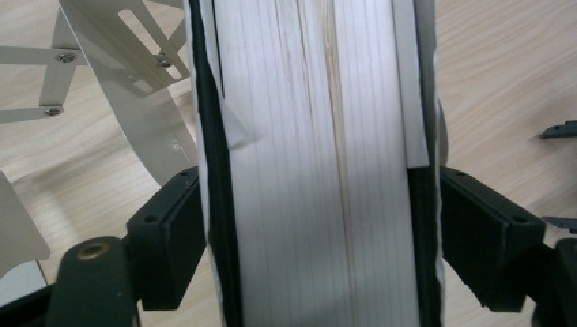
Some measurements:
further back: the spot at pixel 119,151 or the book seen at 320,164 ... The spot at pixel 119,151
the spot at pixel 151,192 compared to the spot at pixel 191,251, nearer ... The spot at pixel 191,251
viewer distance to the spot at pixel 177,222 ... 7.2 centimeters
depth at the spot at pixel 245,87 ... 7.0 centimeters
the spot at pixel 493,21 depth (from camera) ... 29.9 centimeters
camera depth of the spot at pixel 177,22 ... 26.5 centimeters
